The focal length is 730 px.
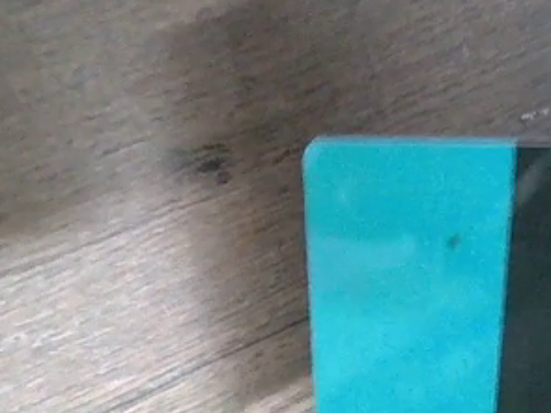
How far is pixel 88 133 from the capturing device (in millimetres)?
155

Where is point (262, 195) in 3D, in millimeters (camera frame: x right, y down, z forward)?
(-3, -2, 174)

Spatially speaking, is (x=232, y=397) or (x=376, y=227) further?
(x=232, y=397)

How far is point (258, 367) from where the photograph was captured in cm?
18.2

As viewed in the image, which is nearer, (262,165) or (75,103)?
(75,103)

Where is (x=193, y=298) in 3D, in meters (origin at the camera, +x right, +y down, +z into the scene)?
(-0.020, 0.022, 0.172)

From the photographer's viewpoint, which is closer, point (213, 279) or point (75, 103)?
point (75, 103)

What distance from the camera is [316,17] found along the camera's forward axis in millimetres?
172

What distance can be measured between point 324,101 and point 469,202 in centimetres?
6.1

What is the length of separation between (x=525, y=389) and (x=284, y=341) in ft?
0.22

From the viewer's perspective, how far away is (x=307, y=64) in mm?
173

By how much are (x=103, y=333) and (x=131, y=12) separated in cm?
7.1

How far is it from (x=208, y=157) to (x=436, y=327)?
0.07m

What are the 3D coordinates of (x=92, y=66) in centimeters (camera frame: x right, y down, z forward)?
(-3.8, -2.9, 15.3)

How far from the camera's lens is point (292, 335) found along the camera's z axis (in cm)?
18.5

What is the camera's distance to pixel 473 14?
18.9 centimetres

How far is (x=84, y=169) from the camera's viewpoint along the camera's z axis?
156 mm

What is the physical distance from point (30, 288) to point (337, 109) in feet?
0.27

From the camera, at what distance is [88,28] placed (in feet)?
0.50

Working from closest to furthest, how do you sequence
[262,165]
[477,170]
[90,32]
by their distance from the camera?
1. [477,170]
2. [90,32]
3. [262,165]

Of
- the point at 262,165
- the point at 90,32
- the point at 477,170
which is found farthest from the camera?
the point at 262,165

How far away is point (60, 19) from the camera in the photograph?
14.9 centimetres

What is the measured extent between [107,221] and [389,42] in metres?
0.08
